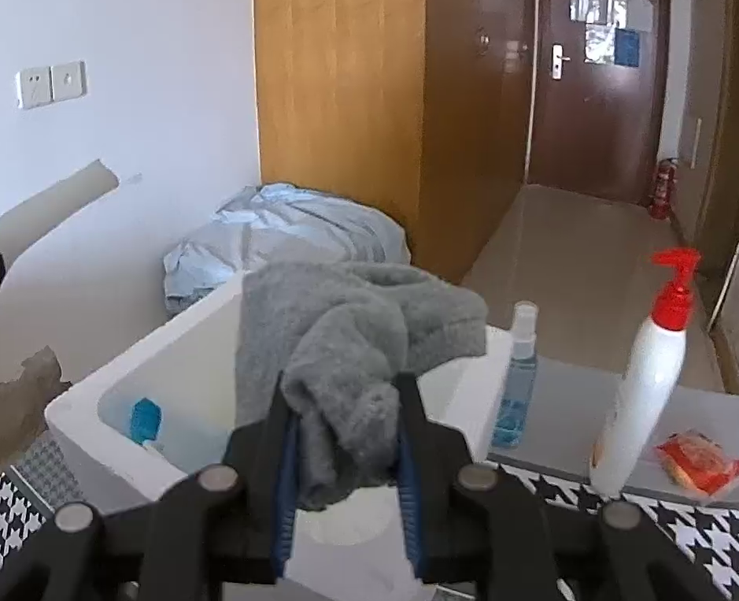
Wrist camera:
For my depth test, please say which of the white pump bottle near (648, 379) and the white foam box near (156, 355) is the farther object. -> The white pump bottle
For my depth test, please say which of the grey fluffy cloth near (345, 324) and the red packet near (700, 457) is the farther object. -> The red packet
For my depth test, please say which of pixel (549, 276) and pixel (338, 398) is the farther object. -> Pixel (549, 276)
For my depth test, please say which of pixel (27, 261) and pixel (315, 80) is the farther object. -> Pixel (315, 80)
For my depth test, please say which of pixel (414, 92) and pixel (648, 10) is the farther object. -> Pixel (648, 10)
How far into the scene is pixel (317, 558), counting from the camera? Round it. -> 14 cm
